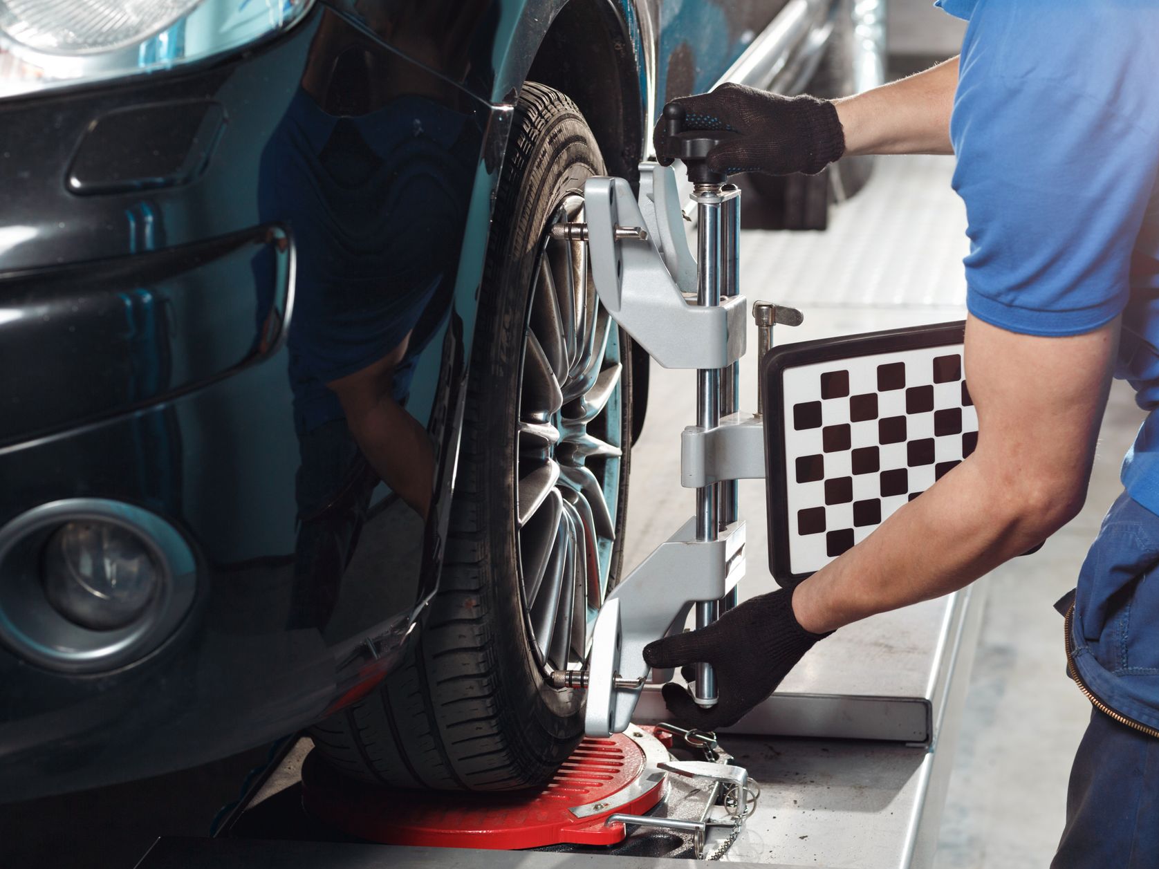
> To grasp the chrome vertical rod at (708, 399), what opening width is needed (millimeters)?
That'd be about 22 millimeters.
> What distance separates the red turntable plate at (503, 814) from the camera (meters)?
I'd estimate 2.072 meters.
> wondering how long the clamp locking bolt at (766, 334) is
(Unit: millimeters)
102 millimeters.
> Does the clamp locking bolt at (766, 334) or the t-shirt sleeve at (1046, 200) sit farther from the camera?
I'd go with the clamp locking bolt.
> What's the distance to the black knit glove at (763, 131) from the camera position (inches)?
Maybe 79.2 inches.
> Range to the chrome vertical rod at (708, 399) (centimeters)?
203.7 centimeters.
